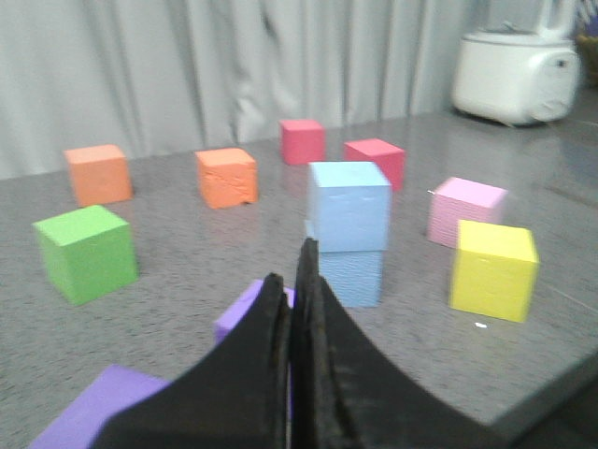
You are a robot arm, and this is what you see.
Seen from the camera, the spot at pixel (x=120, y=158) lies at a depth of 58.9 cm.
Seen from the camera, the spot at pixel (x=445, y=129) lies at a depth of 97.0 cm.
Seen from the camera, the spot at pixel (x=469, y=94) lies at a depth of 101.6 cm.
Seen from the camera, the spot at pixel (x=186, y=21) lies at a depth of 73.3 cm.
